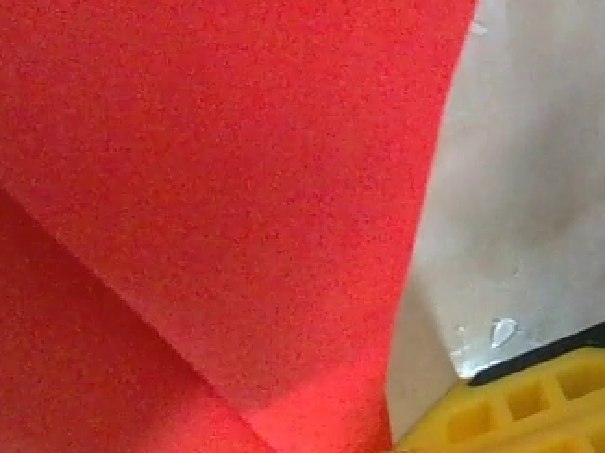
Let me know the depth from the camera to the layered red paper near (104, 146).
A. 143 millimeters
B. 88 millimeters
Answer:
B.
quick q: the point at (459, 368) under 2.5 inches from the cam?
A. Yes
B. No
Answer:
B.
